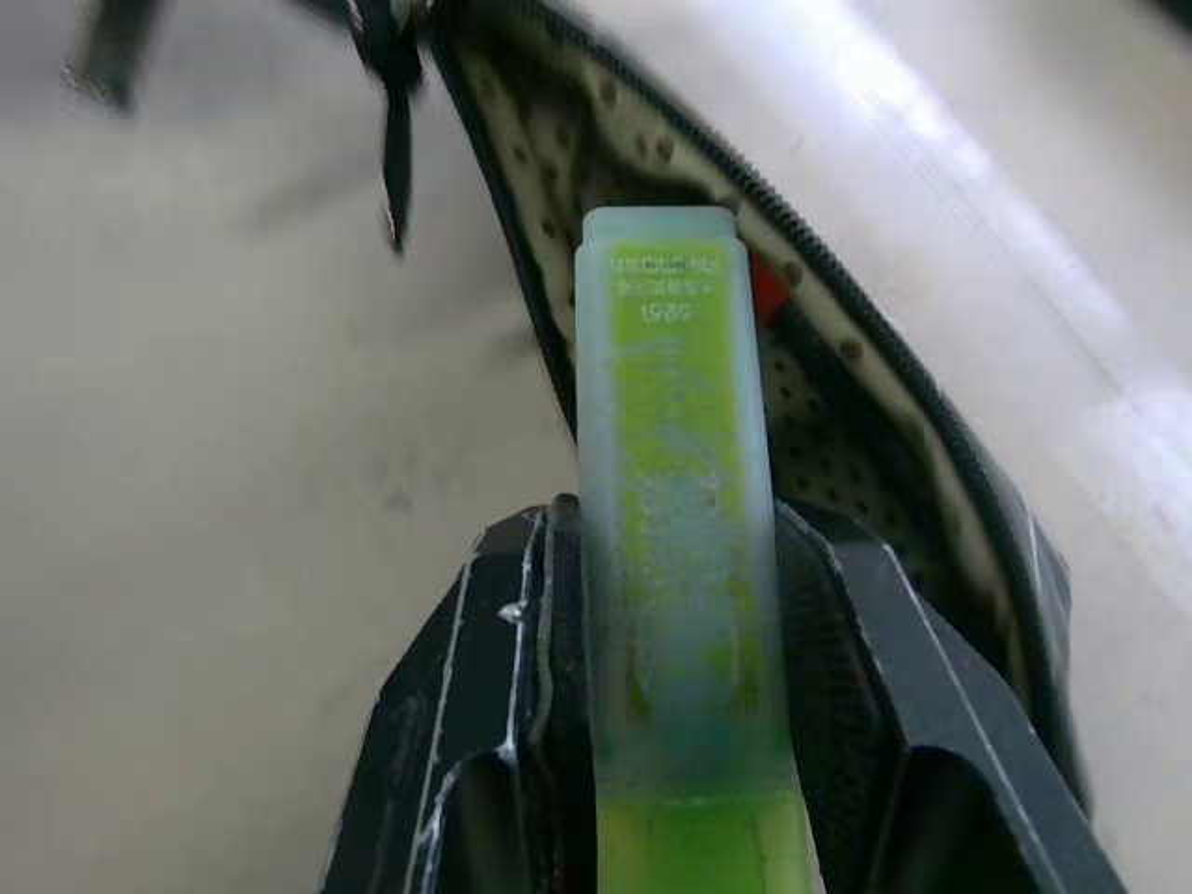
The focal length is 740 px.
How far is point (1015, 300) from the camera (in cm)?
22.0
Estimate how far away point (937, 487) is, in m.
0.10
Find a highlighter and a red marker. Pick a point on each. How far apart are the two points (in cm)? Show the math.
Highlighter: at (675, 557), depth ≈ 8.8 cm
Red marker: at (764, 287), depth ≈ 11.7 cm
Difference across the image ≈ 4.3 cm
Depth difference = 11.7 − 8.8 = 2.9 cm
Straight-line distance = √(difference across the image² + depth difference²) = √(4.3² + 2.9²) = 5.2 cm
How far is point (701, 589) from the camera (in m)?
0.09
